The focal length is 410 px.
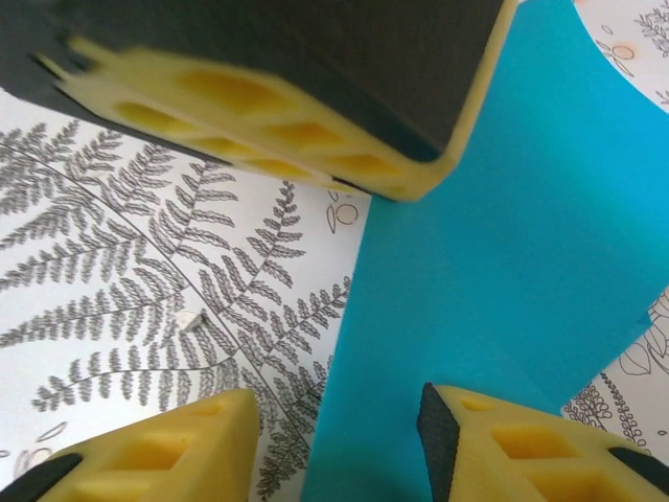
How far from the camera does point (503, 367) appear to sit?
0.109 metres

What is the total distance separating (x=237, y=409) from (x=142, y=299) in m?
0.058

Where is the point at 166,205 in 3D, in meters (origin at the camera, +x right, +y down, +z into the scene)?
(-0.056, -0.015, 0.133)

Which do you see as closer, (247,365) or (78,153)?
(247,365)

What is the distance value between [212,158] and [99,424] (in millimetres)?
78

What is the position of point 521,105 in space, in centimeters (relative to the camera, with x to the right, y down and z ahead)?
(6.2, -4.9, 13.8)

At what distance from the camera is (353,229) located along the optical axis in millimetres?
130

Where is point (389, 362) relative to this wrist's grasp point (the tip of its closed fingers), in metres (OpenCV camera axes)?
(0.013, -0.006, 0.015)

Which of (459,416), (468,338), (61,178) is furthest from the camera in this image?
(61,178)

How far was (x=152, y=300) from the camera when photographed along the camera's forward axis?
11.9cm

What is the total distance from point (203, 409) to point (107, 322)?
0.055 meters

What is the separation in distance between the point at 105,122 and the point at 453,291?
0.089 meters

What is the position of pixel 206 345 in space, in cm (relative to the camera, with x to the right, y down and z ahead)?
(-3.6, 2.6, 11.3)

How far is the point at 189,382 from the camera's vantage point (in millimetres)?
109

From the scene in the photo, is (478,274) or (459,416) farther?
(478,274)

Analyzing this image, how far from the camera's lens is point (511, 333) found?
11.2cm

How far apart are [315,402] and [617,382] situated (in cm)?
8.2

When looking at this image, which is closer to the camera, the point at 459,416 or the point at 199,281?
the point at 459,416

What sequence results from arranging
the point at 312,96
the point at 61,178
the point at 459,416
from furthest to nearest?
1. the point at 61,178
2. the point at 459,416
3. the point at 312,96

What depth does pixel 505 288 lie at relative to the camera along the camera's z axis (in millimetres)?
115

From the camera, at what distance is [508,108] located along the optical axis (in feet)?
0.448

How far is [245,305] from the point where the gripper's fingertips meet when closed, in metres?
0.042

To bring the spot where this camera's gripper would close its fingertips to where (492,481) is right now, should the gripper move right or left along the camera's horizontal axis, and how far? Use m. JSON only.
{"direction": "right", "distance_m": 0.020}

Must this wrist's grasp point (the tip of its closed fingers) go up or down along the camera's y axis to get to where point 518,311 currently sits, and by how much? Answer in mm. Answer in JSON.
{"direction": "up", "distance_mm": 19}

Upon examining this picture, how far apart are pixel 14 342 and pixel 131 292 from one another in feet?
0.109

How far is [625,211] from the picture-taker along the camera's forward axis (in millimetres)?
127

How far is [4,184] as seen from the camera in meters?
0.137
